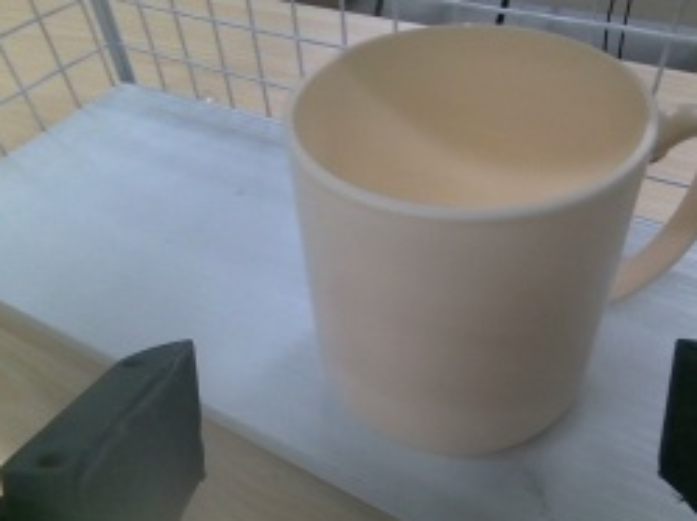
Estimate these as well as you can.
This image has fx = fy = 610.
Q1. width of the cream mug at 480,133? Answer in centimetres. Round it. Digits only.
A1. 9

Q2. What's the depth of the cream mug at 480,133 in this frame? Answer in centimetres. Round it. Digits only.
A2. 18

